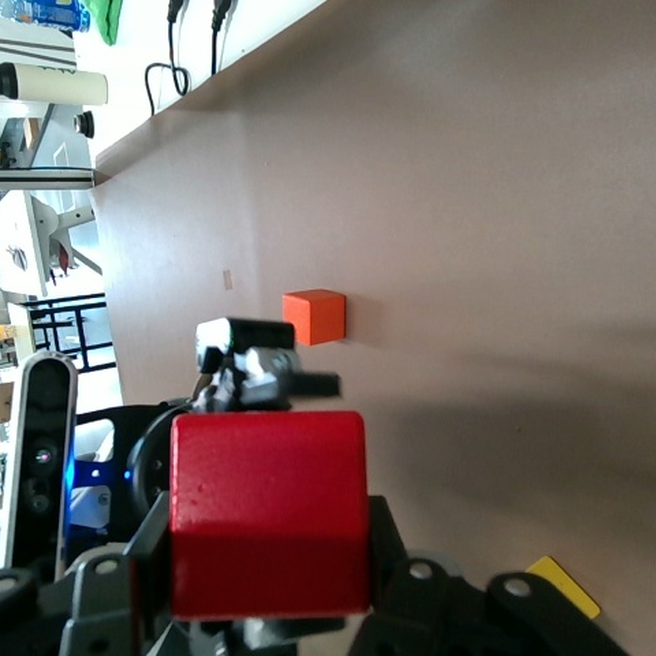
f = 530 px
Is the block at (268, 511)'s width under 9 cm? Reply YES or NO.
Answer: YES
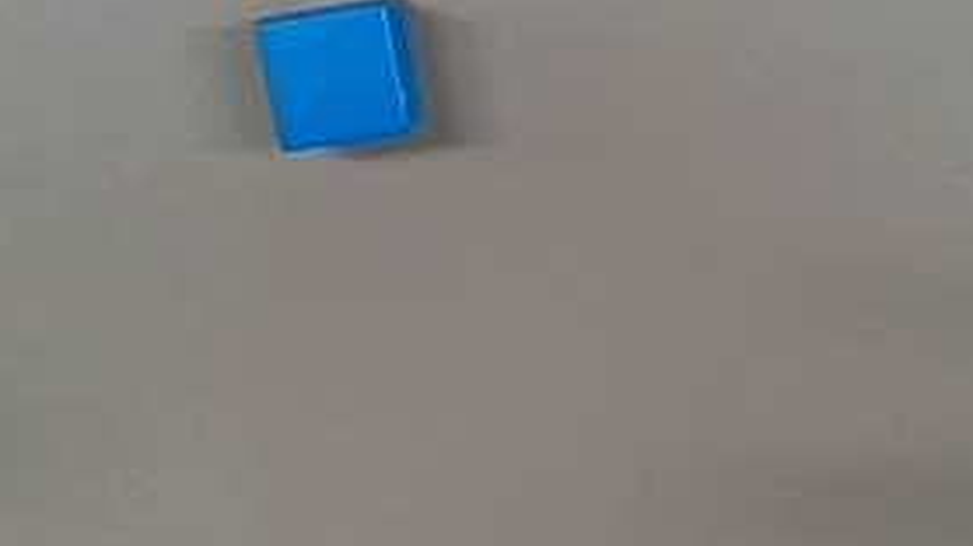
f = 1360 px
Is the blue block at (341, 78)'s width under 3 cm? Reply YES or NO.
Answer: NO
